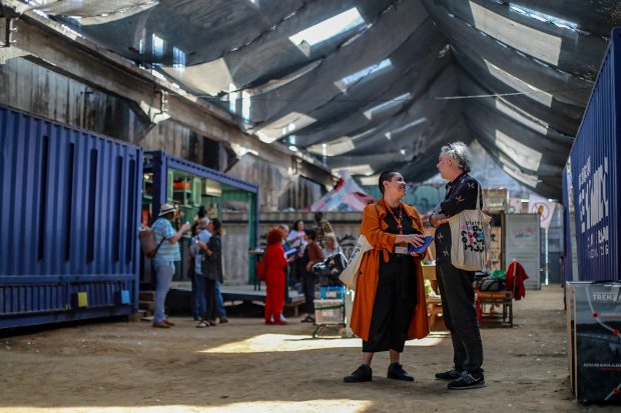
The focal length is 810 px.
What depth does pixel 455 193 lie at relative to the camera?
5.79 m

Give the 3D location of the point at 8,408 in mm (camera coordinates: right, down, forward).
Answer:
(-1889, 1266, 5074)

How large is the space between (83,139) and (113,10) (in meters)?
2.08

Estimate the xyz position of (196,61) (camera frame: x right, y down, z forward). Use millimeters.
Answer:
(-2106, -2690, 15023)

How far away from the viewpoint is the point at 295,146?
25.6 metres

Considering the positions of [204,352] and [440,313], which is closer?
[204,352]

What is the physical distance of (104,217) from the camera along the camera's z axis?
39.8 feet

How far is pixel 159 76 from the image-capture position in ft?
52.5

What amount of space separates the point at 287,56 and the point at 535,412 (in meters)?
12.9

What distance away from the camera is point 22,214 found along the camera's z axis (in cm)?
999

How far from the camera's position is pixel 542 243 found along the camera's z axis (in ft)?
117

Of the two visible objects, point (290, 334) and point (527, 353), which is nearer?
point (527, 353)

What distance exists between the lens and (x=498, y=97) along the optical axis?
69.0 ft

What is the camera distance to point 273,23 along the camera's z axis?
15.2 meters

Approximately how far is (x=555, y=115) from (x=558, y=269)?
20059 mm

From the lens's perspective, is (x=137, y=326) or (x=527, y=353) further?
(x=137, y=326)

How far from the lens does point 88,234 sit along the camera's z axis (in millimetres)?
11688

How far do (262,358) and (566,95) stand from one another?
9.06m

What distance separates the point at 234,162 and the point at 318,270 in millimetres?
11936

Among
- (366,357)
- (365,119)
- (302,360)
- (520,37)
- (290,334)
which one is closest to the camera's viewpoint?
(366,357)

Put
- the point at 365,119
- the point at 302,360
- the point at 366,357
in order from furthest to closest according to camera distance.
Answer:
1. the point at 365,119
2. the point at 302,360
3. the point at 366,357

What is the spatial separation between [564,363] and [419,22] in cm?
1311

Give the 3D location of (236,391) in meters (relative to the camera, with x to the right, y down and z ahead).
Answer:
(-0.53, 1.32, 5.79)
